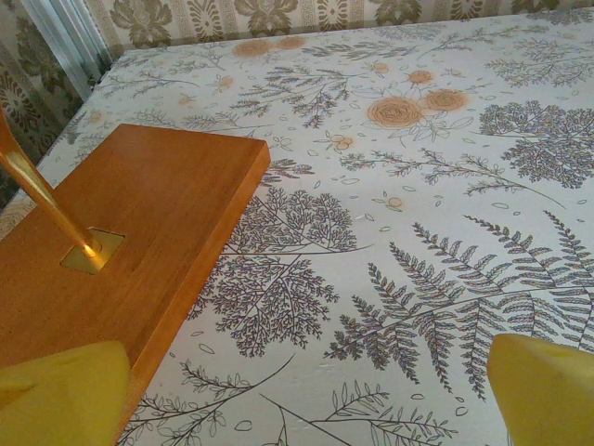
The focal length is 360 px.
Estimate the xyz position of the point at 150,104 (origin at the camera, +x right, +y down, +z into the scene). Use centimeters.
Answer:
(-13.4, -10.7, 32.2)

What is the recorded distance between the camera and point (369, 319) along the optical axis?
170 mm

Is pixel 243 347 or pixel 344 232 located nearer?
pixel 243 347

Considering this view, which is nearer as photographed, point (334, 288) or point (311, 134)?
point (334, 288)

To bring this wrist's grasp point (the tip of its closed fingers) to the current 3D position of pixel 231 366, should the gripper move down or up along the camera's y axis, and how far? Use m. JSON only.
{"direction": "down", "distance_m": 0.030}

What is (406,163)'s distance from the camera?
23.6cm

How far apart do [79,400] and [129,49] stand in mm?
461

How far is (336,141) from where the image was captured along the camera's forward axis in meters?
0.259

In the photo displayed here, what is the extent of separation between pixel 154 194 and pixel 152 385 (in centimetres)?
10.8

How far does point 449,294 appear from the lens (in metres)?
0.174

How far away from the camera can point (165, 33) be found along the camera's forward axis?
1.364 ft

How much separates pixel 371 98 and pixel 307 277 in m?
0.173

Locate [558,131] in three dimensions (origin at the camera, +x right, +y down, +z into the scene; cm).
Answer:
(17.4, -6.2, 24.1)

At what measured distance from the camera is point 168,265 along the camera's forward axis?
0.183 m

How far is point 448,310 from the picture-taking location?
169mm

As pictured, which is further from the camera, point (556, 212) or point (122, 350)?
point (556, 212)

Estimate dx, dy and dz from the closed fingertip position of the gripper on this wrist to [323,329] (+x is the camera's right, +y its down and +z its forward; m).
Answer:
(0.009, 0.015, 0.076)

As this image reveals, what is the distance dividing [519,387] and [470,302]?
9.4cm

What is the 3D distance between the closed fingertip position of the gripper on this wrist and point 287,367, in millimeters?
73

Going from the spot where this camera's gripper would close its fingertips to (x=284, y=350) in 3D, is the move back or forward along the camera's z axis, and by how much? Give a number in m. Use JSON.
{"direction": "forward", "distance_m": 0.071}

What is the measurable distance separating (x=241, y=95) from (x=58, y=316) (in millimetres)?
222

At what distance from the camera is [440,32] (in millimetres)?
352

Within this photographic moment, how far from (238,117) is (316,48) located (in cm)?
12.7

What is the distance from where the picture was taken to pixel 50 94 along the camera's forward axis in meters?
0.381

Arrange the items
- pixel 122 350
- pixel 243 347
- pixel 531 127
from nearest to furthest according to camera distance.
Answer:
pixel 122 350, pixel 243 347, pixel 531 127

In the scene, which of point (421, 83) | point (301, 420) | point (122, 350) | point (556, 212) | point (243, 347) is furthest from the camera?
point (421, 83)

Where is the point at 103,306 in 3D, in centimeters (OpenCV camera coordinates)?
(-9.4, 3.9, 17.1)
